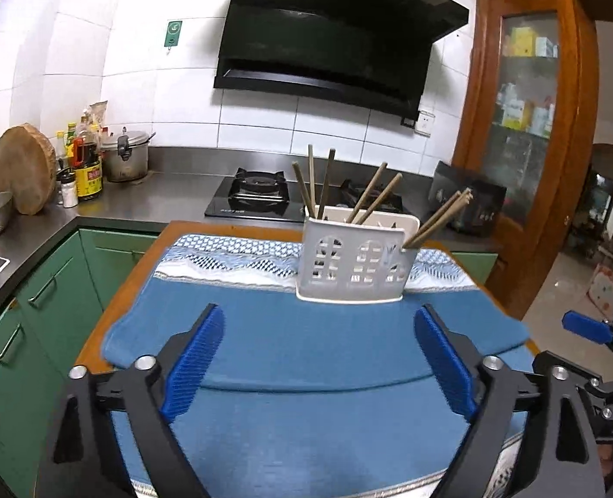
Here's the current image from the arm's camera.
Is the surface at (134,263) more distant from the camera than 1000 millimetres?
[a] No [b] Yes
[a] No
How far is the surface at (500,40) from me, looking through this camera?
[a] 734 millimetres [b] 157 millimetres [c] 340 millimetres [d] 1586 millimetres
[a] 734 millimetres
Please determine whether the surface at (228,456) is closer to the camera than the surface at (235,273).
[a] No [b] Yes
[b] Yes
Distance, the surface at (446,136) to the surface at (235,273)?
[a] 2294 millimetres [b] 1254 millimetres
[b] 1254 millimetres
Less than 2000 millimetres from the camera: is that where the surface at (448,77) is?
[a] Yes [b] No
[a] Yes
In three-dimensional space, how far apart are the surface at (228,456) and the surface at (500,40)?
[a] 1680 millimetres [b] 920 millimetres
[a] 1680 millimetres
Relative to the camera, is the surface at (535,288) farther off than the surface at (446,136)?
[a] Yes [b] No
[b] No
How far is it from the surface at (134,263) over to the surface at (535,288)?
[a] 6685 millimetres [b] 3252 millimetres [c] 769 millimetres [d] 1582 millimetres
[d] 1582 millimetres
